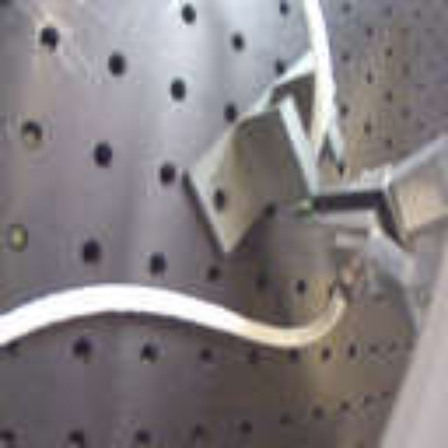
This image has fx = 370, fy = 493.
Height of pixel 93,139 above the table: 0 millimetres
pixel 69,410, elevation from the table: 0 millimetres
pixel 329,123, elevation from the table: 28 millimetres
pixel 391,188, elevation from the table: 56 millimetres
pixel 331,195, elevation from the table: 33 millimetres
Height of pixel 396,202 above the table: 56 millimetres
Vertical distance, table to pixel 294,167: 24 millimetres
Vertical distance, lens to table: 114 millimetres
